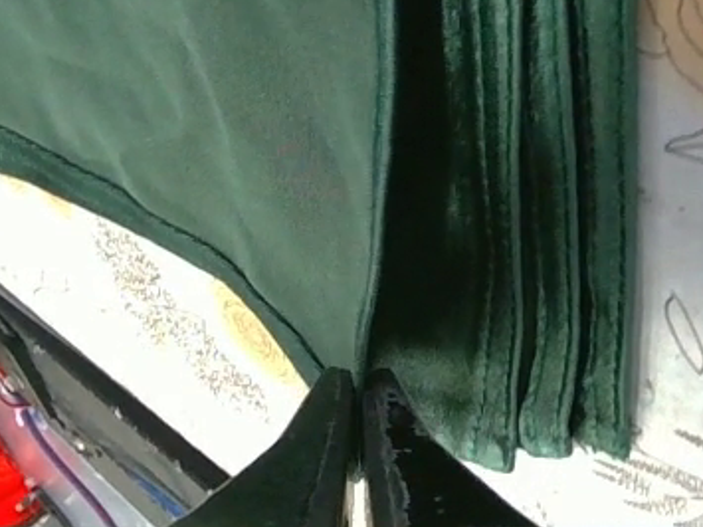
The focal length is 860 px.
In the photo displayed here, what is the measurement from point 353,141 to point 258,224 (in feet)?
0.14

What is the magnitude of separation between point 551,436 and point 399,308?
0.03 m

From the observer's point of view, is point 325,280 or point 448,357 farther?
point 325,280

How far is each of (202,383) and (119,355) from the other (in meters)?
0.08

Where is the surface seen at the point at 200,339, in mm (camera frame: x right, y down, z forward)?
(-46, 23, 262)

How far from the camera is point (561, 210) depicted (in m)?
0.11

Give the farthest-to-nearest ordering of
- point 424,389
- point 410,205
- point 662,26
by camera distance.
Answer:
point 424,389, point 410,205, point 662,26

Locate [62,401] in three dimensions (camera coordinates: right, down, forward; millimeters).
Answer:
(-167, 80, 495)

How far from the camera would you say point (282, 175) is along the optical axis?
0.519 ft

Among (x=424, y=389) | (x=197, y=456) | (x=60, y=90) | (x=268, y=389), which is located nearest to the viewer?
(x=424, y=389)

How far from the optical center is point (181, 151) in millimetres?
187

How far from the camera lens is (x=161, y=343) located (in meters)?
0.29

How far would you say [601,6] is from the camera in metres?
0.09

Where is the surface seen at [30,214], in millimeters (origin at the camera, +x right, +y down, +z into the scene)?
(-119, -18, 320)

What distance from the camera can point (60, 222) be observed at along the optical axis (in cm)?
29.9

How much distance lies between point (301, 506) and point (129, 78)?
12.9cm

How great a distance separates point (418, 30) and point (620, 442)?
72 millimetres

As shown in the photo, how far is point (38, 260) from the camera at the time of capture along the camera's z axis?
35.1 centimetres

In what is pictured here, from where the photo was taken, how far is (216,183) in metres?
0.18

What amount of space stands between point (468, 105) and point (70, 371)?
37.0cm

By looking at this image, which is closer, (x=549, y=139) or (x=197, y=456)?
(x=549, y=139)

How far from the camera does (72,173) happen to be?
0.24 m

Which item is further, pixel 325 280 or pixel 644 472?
pixel 325 280
